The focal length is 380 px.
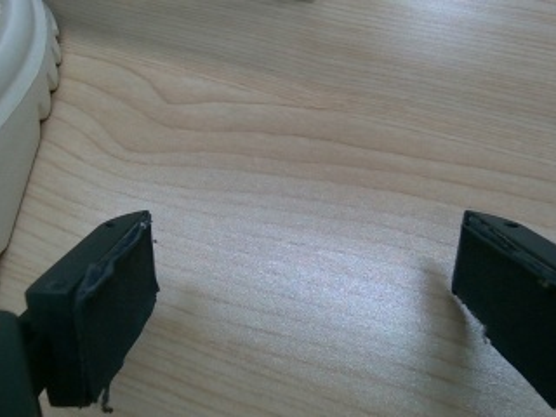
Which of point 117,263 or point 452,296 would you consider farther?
point 452,296

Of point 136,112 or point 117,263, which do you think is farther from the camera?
point 136,112

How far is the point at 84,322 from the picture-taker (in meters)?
0.06

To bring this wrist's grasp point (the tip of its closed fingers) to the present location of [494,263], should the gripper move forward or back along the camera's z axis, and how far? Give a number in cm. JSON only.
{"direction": "back", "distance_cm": 3.6}

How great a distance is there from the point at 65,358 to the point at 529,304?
8.2cm

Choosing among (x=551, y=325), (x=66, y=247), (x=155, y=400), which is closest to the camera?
(x=551, y=325)

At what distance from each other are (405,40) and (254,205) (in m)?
0.10

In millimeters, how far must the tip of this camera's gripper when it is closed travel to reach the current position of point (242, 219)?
22

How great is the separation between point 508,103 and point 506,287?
0.10 meters

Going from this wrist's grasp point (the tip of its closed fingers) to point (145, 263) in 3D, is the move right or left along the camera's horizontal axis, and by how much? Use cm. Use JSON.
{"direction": "left", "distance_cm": 3.8}

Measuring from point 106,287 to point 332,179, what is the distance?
8.3 centimetres

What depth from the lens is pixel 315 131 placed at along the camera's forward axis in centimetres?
14.0

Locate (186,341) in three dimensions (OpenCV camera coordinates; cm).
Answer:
(-2.6, 3.8, 10.8)

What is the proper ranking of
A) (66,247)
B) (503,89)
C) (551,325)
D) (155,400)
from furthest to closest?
(503,89), (66,247), (155,400), (551,325)

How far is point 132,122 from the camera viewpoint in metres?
0.15

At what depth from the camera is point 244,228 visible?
123mm

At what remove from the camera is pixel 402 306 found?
0.361ft

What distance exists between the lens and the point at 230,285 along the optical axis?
0.12m

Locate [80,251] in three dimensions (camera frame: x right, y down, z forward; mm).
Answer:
(-39, 8, 74)

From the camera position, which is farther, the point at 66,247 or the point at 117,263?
the point at 66,247

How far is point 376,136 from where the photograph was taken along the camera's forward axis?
13.7cm

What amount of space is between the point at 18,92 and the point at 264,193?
0.316 feet

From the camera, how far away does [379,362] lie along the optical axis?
0.10 m

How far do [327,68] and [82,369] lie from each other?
13.4cm

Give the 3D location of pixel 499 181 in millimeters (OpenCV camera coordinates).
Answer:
(74, -9, 127)

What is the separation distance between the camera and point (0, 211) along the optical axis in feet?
0.40

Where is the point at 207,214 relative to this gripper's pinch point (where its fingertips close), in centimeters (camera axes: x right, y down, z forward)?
(-3.0, -0.4, 1.4)
